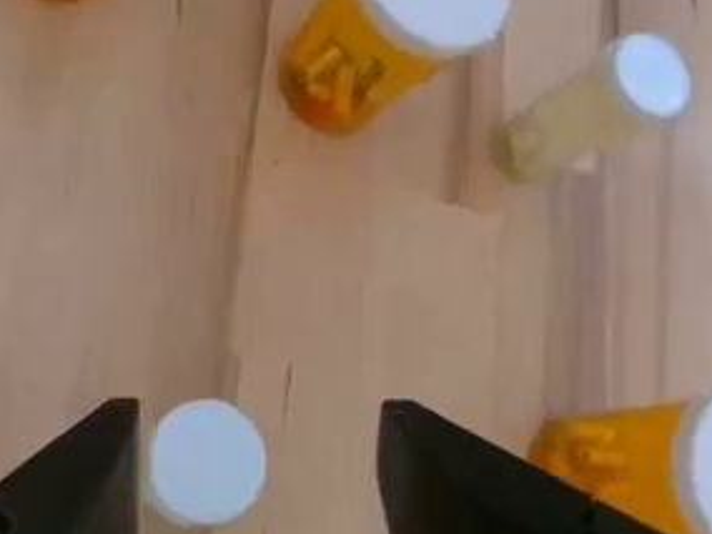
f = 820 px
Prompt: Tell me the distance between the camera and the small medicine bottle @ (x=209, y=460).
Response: Approx. 6.7 in

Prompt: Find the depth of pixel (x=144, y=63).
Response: Approx. 10.0 in

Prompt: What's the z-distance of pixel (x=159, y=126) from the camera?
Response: Approx. 9.9 in

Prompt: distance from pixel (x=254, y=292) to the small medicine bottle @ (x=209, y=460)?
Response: Approx. 3.5 in

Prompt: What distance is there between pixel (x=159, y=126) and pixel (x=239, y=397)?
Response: Approx. 3.5 in

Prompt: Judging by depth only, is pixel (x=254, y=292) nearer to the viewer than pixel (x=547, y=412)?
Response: Yes

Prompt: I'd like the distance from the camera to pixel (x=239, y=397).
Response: Approx. 9.5 in

